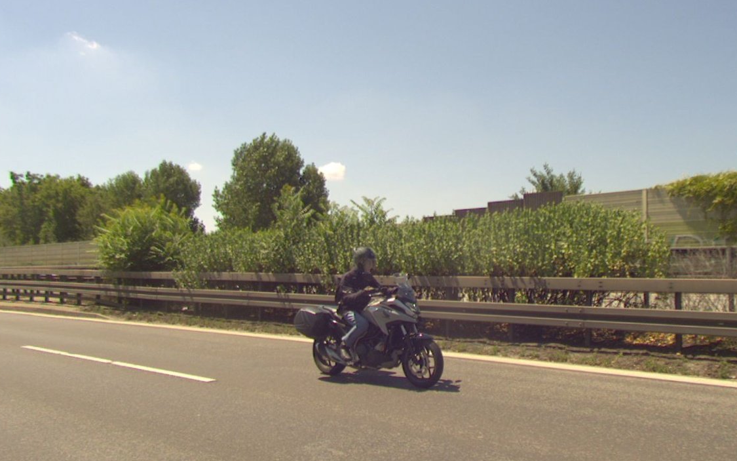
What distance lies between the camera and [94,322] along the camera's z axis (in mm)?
18766

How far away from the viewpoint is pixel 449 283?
1129 cm

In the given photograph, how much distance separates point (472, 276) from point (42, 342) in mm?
9413

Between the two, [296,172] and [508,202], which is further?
[296,172]

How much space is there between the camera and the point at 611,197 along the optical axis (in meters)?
30.1

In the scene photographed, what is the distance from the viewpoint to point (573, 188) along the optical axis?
3362 centimetres

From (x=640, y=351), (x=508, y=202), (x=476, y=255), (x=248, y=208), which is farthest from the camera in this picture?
(x=248, y=208)

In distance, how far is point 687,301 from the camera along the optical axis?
945cm

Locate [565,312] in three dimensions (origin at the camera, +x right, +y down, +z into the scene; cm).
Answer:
(304, 123, 998)

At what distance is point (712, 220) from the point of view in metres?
27.1

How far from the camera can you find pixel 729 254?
10037 millimetres

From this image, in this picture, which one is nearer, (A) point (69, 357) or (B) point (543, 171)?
(A) point (69, 357)

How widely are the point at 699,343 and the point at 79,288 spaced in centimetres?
1888

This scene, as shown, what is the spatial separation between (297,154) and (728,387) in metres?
58.4

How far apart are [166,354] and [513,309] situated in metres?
6.04

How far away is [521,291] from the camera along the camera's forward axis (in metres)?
10.3

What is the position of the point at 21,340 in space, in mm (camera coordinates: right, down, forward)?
(-7635, 2372, 14596)

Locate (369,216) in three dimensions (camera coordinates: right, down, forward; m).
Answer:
(0.02, -0.30, 14.04)

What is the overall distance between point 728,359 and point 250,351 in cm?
662

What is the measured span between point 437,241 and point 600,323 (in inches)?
134

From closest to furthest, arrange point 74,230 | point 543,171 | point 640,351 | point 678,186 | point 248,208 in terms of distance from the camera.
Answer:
1. point 640,351
2. point 678,186
3. point 543,171
4. point 248,208
5. point 74,230

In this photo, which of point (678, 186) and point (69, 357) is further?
point (678, 186)

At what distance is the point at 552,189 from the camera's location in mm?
34099
